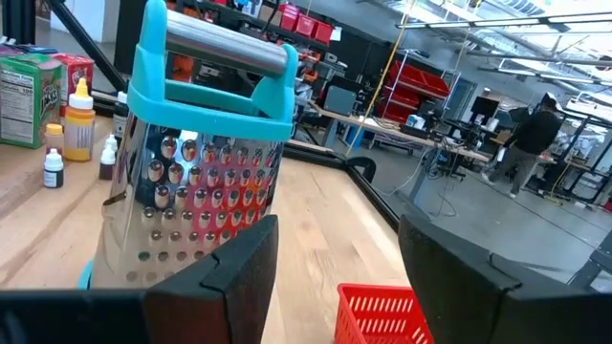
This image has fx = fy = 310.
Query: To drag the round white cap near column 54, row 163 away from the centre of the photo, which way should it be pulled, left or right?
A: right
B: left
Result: B
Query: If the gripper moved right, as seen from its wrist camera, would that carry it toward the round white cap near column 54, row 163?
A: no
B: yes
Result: A
